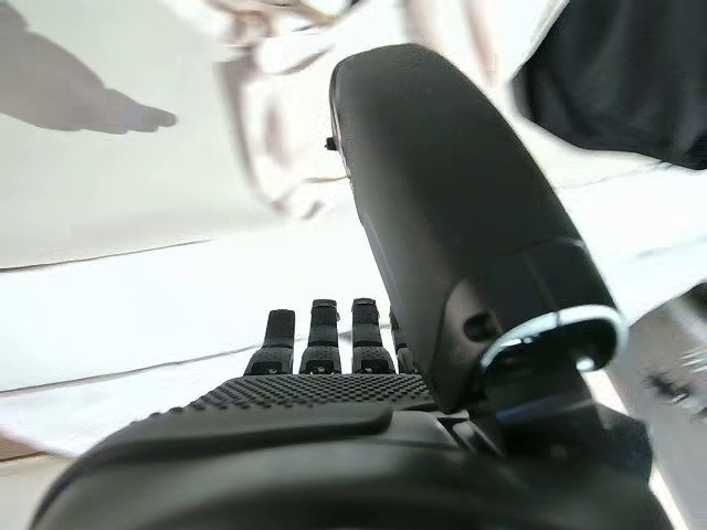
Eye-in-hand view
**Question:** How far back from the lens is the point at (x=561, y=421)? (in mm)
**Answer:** 52

